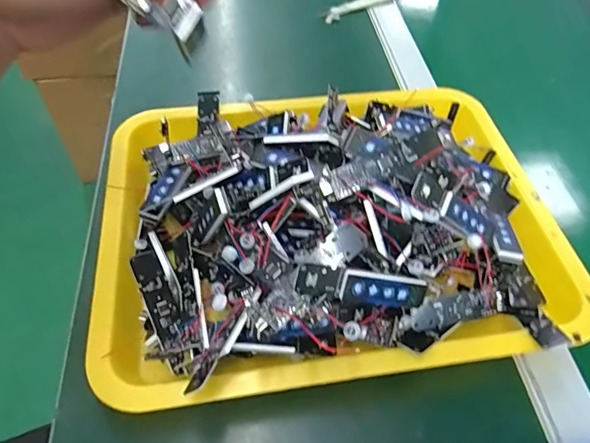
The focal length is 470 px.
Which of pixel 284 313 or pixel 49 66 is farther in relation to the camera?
pixel 49 66

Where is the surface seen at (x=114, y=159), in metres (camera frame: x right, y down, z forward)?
(-0.150, -0.051, 0.389)

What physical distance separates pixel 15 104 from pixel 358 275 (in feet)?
4.85

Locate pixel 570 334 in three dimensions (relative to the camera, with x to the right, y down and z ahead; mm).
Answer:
(173, 71, 288)

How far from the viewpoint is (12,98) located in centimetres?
137.9

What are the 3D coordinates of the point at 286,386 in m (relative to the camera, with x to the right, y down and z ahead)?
(-0.005, 0.095, 0.268)

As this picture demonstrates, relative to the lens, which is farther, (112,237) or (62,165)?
(62,165)

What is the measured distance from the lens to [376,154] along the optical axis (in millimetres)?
297

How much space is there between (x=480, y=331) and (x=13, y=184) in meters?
1.62

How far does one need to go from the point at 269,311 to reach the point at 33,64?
109.4 cm

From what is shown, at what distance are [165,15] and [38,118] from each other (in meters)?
1.45

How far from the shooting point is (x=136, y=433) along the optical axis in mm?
284

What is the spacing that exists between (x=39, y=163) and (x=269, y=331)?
1536 millimetres

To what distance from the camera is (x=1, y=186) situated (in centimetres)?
151.2

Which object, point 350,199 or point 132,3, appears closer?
point 132,3

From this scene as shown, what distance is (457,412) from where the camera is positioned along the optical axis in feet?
1.11

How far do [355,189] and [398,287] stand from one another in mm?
68

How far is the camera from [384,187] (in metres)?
0.30

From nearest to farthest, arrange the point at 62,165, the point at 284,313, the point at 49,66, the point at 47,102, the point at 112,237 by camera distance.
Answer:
the point at 284,313
the point at 112,237
the point at 49,66
the point at 47,102
the point at 62,165

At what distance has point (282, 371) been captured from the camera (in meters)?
0.27

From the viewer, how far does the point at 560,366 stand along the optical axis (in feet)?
0.99

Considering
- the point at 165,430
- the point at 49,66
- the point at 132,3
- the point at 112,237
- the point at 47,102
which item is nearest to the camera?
the point at 132,3

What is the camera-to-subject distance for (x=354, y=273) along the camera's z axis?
0.26m
